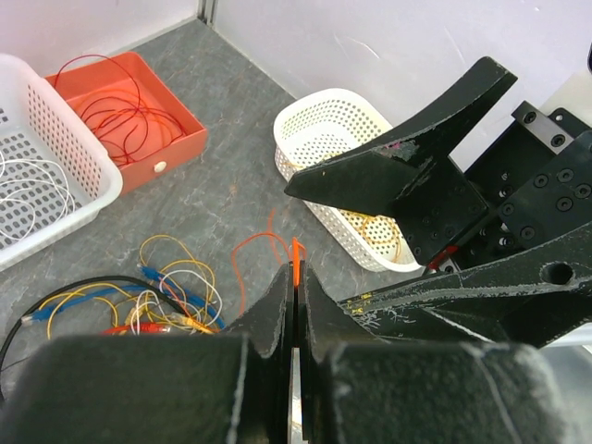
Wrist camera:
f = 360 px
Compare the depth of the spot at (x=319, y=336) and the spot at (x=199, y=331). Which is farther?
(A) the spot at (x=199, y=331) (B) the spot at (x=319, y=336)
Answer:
A
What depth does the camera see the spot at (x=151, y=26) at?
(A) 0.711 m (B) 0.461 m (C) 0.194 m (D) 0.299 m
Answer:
A
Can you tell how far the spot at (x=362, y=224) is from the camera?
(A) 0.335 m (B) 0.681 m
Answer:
B
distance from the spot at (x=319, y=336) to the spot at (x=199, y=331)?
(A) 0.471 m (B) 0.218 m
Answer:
A
